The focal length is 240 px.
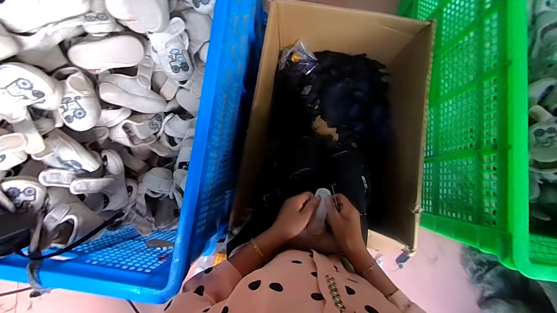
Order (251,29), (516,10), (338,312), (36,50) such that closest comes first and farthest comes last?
(338,312) < (516,10) < (36,50) < (251,29)

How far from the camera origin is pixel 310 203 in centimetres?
48.8

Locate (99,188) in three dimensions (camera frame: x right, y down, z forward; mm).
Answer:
(-410, 73, 536)

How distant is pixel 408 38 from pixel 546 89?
47.4 centimetres

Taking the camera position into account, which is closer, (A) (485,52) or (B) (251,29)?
(A) (485,52)

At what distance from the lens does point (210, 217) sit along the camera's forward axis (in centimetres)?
53.2

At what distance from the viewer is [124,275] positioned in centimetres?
41.9

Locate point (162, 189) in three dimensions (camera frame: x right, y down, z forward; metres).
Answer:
(-0.302, 0.087, 0.611)

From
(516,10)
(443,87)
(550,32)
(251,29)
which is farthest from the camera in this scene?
(550,32)

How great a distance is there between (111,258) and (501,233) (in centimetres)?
74.0

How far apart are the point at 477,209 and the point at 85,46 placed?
3.007 ft

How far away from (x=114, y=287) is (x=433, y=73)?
2.993 ft

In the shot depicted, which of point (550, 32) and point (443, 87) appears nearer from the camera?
point (443, 87)

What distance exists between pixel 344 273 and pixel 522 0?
587mm

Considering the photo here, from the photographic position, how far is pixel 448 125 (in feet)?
1.992

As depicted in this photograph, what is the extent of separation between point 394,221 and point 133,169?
0.840 meters

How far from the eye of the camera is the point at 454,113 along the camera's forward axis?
589mm

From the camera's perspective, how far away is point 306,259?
15.71 inches

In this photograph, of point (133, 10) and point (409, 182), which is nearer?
point (133, 10)

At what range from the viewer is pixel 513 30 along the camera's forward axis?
0.435m

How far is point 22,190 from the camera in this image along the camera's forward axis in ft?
1.505

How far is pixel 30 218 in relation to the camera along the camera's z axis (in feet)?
1.518

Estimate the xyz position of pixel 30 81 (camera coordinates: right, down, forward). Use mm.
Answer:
(-446, -135, 423)
